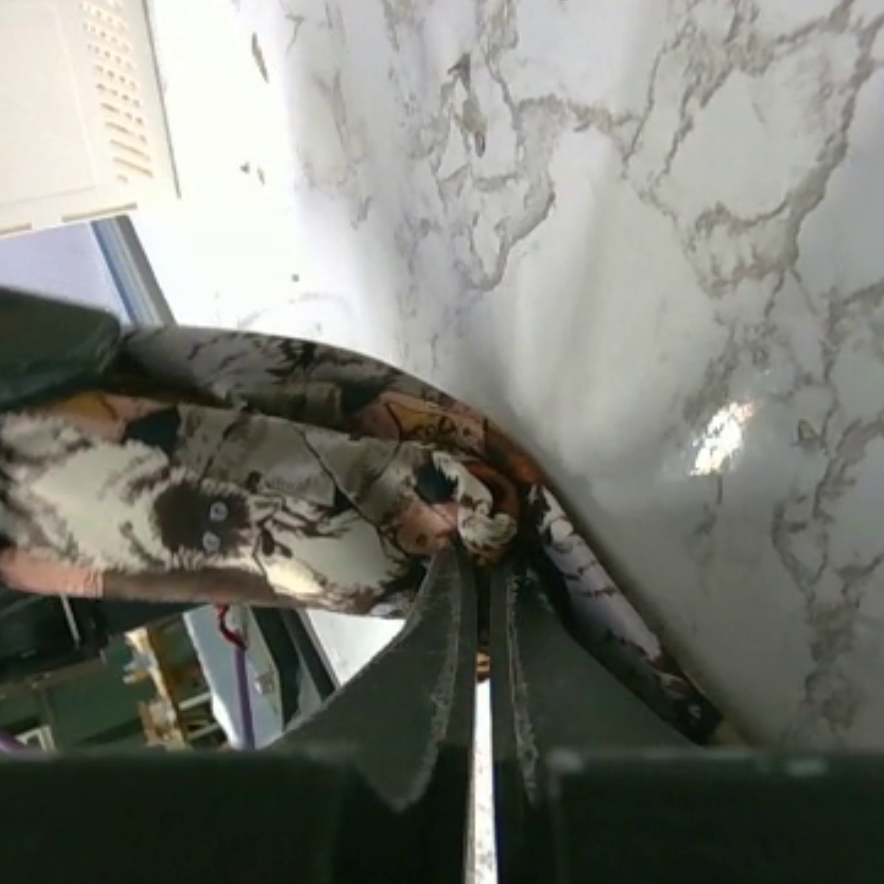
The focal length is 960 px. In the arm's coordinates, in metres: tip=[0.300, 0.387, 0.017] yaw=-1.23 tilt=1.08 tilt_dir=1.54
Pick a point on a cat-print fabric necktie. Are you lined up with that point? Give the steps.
Cat-print fabric necktie: pixel (258, 471)
Going straight down, the gripper lands at: (490, 571)
Gap right in the image ≈ -0.013 m
Gap up in the image ≈ 0.020 m
Image right, in the arm's axes = (cos(yaw), sin(yaw)) = (cos(-1.23), sin(-1.23)) = (0.334, -0.942)
Image up, in the arm's axes = (-sin(yaw), cos(yaw)) = (0.942, 0.334)
Move = gap right × image right + gap up × image up = -0.013 × (0.334, -0.942) + 0.020 × (0.942, 0.334) = (0.014, 0.019) m
Goal = tip + move = (0.300, 0.387) + (0.014, 0.019) = (0.314, 0.406) m
Distance to move = √(0.014² + 0.019²) = 0.024 m
Lined up (within 0.02 m)? 0.024 ≥ 0.02, so no
